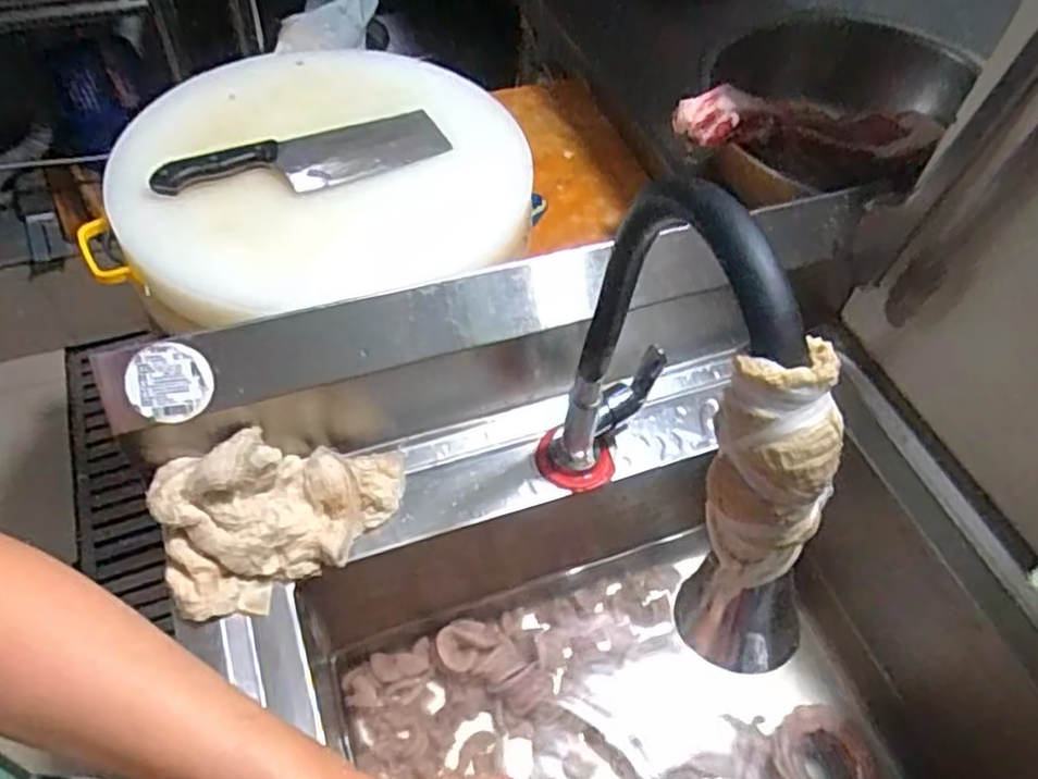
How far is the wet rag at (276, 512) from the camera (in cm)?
50.3
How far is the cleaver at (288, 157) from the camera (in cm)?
74.7
